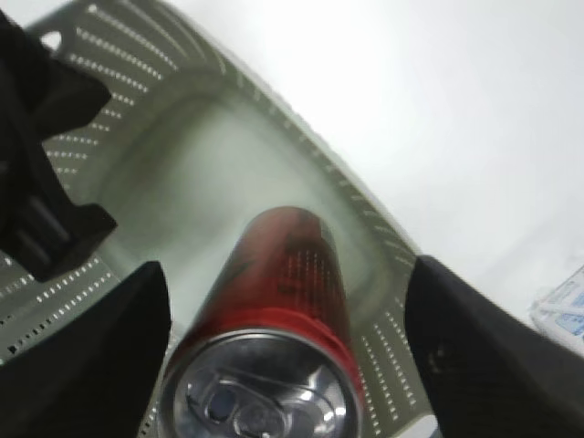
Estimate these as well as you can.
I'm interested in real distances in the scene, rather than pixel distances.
* **Euclidean distance the point at (523, 298) to the point at (341, 158):** 0.16 m
* **further back: the point at (182, 140) or the point at (7, 370):** the point at (182, 140)
* **less depth (the point at (523, 298) vs the point at (218, 381)):** the point at (218, 381)
* **dist the point at (477, 153) to the point at (182, 140):** 0.20 m
* **range the point at (194, 133) to the point at (7, 370):** 0.23 m
